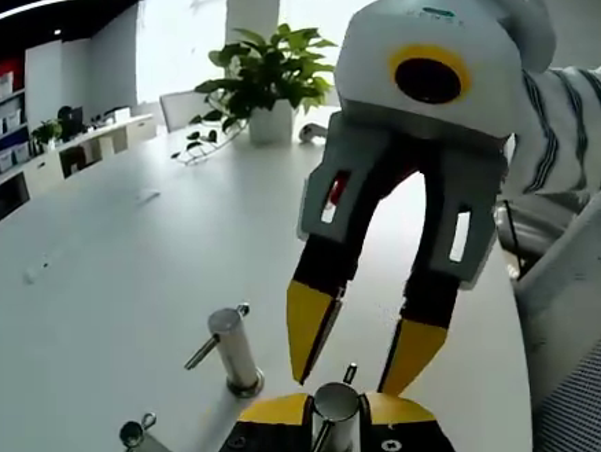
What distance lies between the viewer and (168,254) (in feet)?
1.05

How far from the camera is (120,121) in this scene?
303.5 cm

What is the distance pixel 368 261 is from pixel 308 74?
627 mm

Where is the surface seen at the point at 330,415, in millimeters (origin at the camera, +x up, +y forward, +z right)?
(-78, 101, 11)

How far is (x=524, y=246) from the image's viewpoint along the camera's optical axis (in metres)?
0.91

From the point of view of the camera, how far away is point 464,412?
0.14 m

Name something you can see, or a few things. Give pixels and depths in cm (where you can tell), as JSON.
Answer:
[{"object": "thin cotter pin", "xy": [350, 374]}, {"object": "potted plant", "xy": [266, 69], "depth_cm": 70.7}, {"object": "short metal pin", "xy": [336, 415], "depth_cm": 10.1}]

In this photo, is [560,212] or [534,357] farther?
[560,212]

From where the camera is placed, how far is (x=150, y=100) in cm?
339.4

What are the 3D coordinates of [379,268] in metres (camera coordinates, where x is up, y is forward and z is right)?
(-0.044, 0.293, 0.082)

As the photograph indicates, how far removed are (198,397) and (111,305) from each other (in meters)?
0.15

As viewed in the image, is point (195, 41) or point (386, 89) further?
point (195, 41)

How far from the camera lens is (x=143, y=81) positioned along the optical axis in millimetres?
3308

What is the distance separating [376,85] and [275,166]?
524 millimetres

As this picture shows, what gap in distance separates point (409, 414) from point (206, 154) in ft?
2.50

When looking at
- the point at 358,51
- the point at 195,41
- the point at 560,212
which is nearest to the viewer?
the point at 358,51

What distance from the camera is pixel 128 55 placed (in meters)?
3.22

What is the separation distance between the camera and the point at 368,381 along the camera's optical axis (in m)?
0.18
